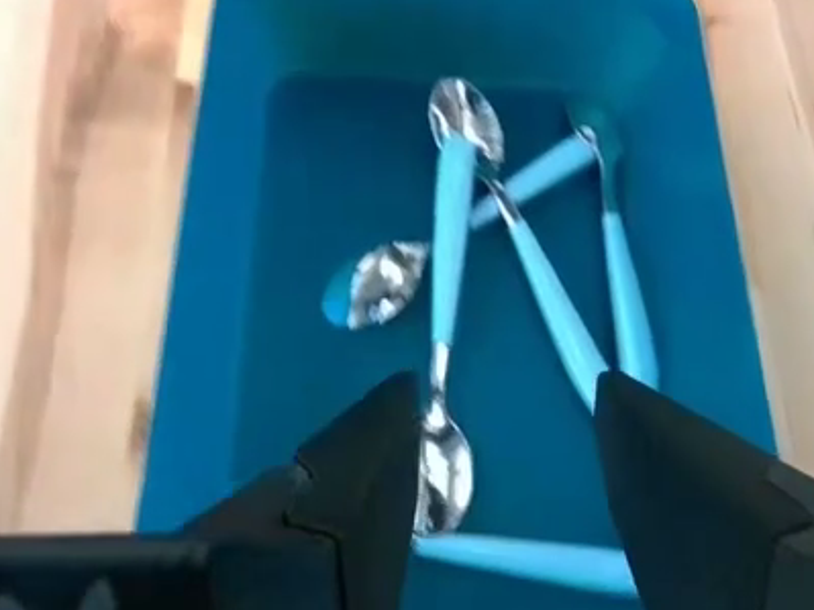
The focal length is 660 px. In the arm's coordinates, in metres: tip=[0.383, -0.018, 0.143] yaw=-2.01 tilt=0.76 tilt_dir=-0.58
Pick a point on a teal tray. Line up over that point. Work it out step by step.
Teal tray: pixel (211, 217)
Where the gripper would land: (428, 492)
Gap right in the picture ~ -0.081 m
Gap up in the picture ~ 0.085 m
Picture right, in the arm's axes = (cos(yaw), sin(yaw)) = (cos(-2.01), sin(-2.01)) = (-0.425, -0.905)
Picture up, in the arm's axes = (-sin(yaw), cos(yaw)) = (0.905, -0.425)
Move = gap right * picture right + gap up * picture up = -0.081 * (-0.425, -0.905) + 0.085 * (0.905, -0.425) = (0.111, 0.037) m
Goal = tip + move = (0.383, -0.018) + (0.111, 0.037) = (0.494, 0.019) m
Distance to move = sqrt(0.111**2 + 0.037**2) = 0.117 m
Lined up already (within 0.02 m)? 0.117 >= 0.02, so no
